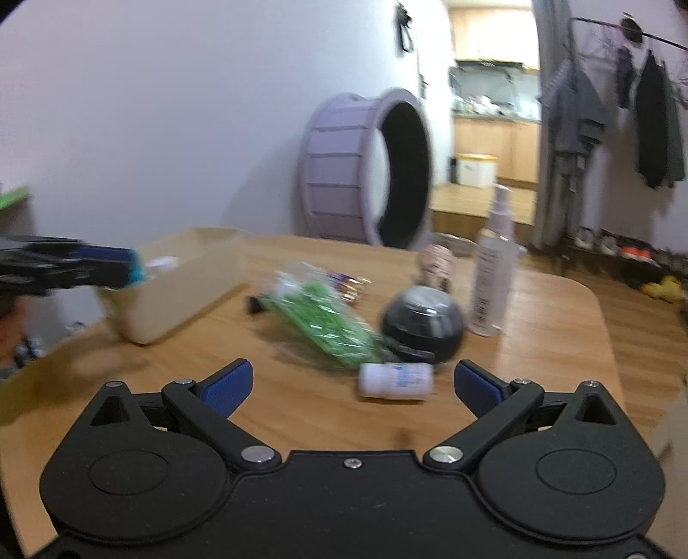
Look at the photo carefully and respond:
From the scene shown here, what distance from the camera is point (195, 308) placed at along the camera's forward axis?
334 millimetres

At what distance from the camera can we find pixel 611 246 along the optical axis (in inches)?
51.16

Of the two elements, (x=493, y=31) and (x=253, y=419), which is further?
(x=493, y=31)

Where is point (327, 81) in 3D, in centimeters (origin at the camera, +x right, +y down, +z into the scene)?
(-11.7, -99.4, 133.6)

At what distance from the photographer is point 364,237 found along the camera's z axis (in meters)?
1.194

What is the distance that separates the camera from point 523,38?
2.351m

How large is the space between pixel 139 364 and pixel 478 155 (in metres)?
3.601

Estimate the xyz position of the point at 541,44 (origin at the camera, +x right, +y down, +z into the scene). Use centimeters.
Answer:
(110.4, -140.2, 121.4)

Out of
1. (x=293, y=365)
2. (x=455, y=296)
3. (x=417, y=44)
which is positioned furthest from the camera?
(x=417, y=44)

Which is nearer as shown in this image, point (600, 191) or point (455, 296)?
point (455, 296)

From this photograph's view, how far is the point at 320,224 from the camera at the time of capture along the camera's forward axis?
4.203 ft

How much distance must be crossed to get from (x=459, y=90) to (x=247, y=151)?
10.376ft

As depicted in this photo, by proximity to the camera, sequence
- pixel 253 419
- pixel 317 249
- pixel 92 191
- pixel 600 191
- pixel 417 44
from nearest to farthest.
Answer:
pixel 253 419 → pixel 317 249 → pixel 92 191 → pixel 600 191 → pixel 417 44

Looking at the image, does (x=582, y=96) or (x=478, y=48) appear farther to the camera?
(x=478, y=48)

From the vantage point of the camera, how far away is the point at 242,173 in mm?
1087

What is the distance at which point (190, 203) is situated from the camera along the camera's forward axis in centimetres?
93.5

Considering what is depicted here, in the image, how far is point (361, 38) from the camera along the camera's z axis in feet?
4.760

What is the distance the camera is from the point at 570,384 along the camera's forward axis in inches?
8.31

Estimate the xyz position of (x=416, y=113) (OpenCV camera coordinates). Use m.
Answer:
(0.308, -0.827, 1.361)

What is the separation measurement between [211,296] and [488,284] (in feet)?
0.987

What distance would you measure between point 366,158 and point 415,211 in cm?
73.6

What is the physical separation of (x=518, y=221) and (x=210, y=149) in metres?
1.813

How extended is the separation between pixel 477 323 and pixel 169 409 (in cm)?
26.9
